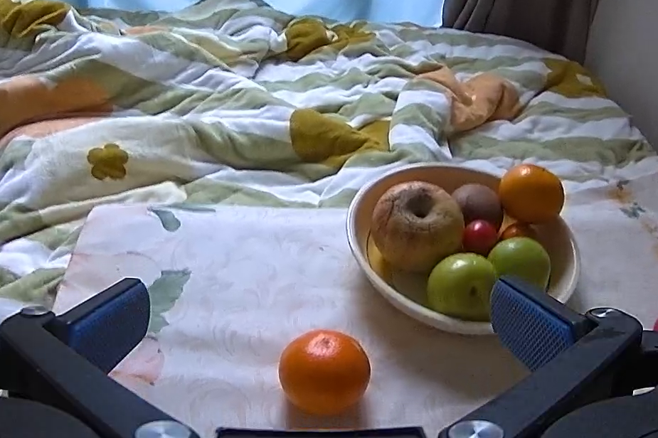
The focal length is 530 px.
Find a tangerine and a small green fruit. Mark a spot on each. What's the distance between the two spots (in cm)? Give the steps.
Tangerine: pixel (324, 366), depth ≈ 29.6 cm
Small green fruit: pixel (459, 289), depth ≈ 34.4 cm
Difference in the image plane ≈ 9.7 cm
Depth difference = 34.4 − 29.6 = 4.8 cm
Straight-line distance = √(difference in the image plane² + depth difference²) = √(9.7² + 4.8²) = 10.8 cm
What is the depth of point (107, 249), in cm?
41.2
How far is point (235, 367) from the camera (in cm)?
33.4
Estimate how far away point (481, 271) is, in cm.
34.7
